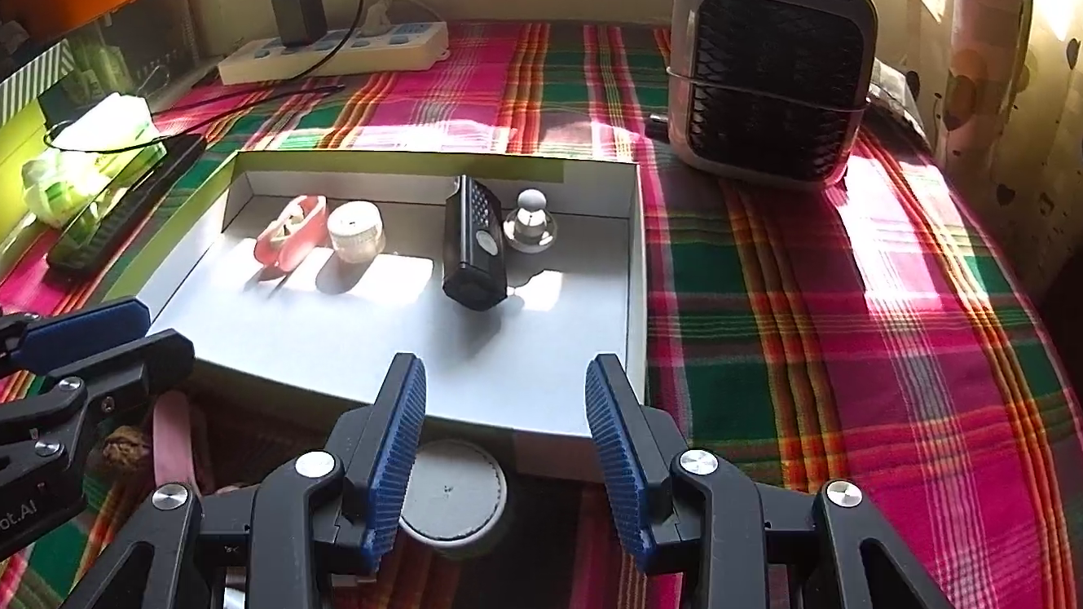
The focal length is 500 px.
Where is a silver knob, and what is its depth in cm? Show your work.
Pixel: (530, 221)
Opposite edges: (503, 232), (549, 214)
Span in the image = sqrt((549 - 503)**2 + (232 - 214)**2) = 49 px
Real span ~ 2.4 cm
Distance = focal length * real span / span in the image = 500 * 2.4 / 49 = 24.5 cm
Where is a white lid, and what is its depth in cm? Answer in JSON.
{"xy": [452, 498], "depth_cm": 13.0}
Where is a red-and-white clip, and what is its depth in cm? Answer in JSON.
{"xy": [293, 241], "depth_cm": 24.5}
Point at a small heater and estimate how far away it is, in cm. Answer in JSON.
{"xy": [770, 70], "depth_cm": 22.5}
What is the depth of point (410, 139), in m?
0.340
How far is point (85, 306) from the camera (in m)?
0.239
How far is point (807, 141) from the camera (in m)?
0.237
